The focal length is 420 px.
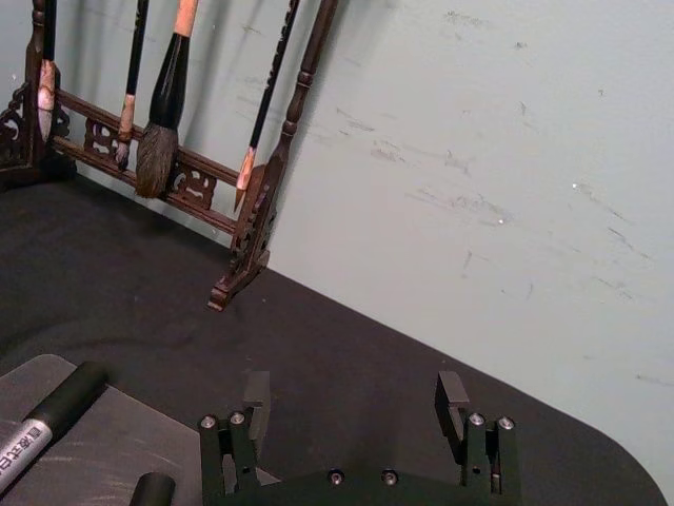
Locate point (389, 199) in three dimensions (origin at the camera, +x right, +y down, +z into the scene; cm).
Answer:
(5.1, -5.0, 38.8)

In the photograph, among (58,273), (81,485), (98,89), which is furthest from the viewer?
(98,89)

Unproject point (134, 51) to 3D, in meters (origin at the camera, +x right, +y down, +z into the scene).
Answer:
(-0.164, -0.166, 0.337)

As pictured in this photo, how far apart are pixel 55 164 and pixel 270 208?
0.843 feet

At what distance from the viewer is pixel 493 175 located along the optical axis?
35.4cm

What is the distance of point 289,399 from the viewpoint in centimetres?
30.7

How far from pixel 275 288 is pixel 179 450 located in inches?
7.91

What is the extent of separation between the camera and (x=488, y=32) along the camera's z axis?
0.32 meters

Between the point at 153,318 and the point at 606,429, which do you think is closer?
the point at 153,318

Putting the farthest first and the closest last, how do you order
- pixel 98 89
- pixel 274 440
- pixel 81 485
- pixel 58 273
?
pixel 98 89, pixel 58 273, pixel 274 440, pixel 81 485

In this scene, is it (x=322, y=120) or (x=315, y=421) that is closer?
(x=315, y=421)

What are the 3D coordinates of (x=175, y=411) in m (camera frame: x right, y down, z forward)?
(-0.102, 0.102, 0.265)

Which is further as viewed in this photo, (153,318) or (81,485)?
(153,318)

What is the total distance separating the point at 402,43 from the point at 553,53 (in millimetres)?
115

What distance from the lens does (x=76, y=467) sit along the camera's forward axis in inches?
8.50

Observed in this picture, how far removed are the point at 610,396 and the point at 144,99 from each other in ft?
1.81

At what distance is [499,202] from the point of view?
0.36 meters

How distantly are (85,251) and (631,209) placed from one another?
46.6cm

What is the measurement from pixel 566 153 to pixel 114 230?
0.42m

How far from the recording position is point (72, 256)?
358mm

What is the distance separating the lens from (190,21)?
1.029ft

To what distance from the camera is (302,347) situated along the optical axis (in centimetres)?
36.3

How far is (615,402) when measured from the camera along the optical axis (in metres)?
0.40
